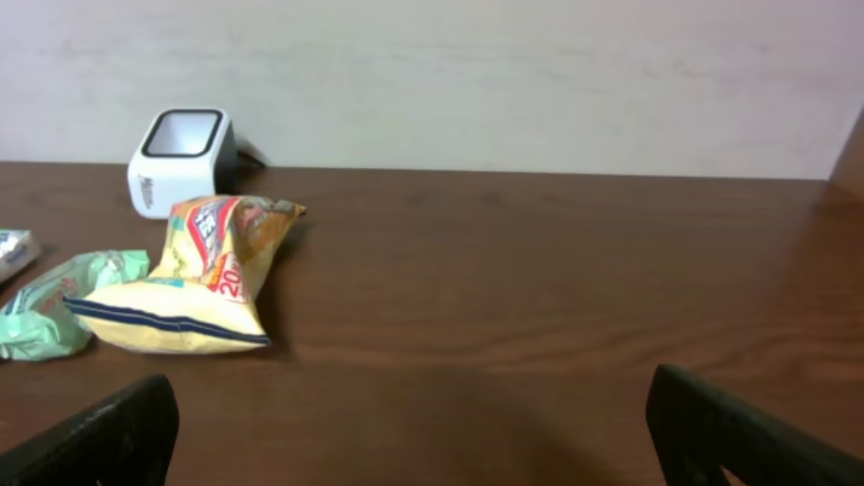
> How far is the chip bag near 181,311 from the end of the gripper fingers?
approximately 23.8 cm
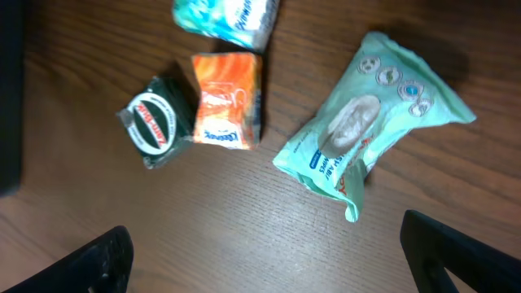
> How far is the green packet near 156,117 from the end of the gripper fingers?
approximately 17.2 cm
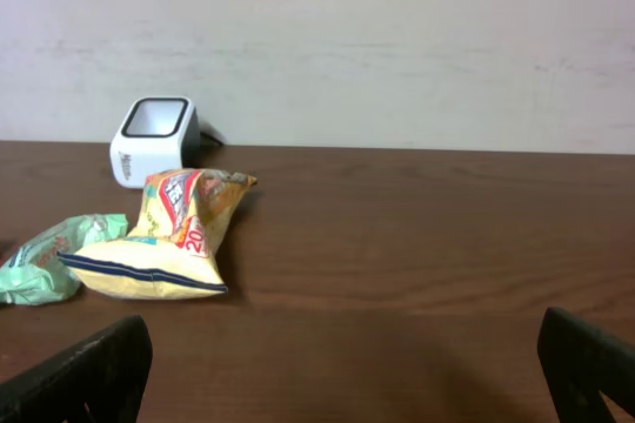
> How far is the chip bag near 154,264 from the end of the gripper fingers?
approximately 23.8 cm
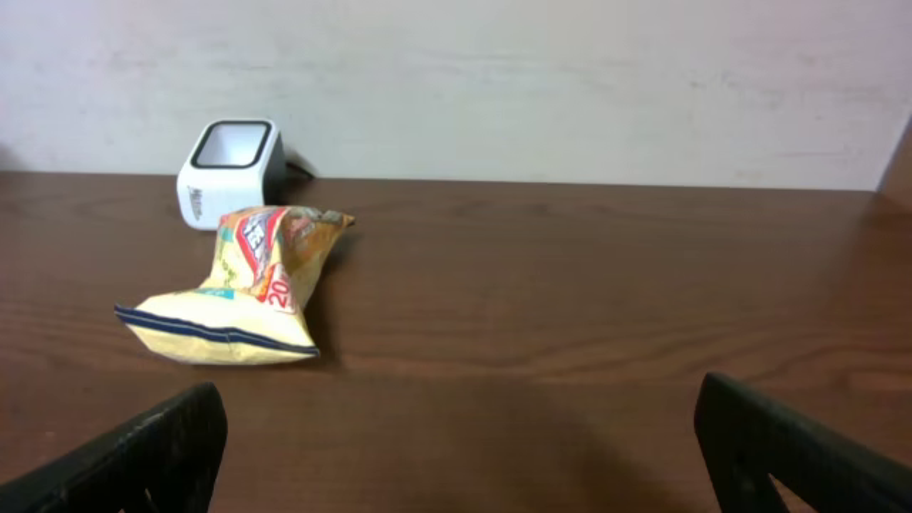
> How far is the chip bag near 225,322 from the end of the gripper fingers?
approximately 24.0 cm
